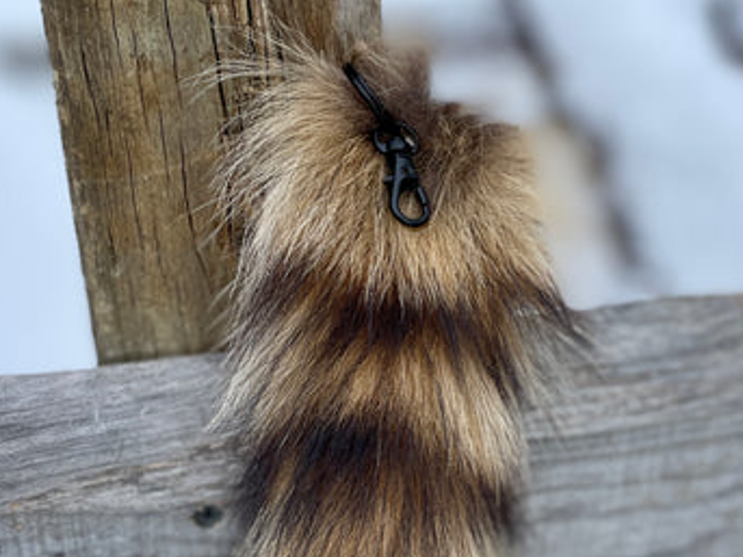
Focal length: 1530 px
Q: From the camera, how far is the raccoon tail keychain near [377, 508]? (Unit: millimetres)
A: ~368 millimetres
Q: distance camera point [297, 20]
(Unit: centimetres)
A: ~38.3 centimetres
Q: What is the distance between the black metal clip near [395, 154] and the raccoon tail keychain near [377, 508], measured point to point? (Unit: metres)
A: ~0.085 metres
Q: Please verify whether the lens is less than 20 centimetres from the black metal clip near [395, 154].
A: nope
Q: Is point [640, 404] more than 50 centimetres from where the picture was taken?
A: nope
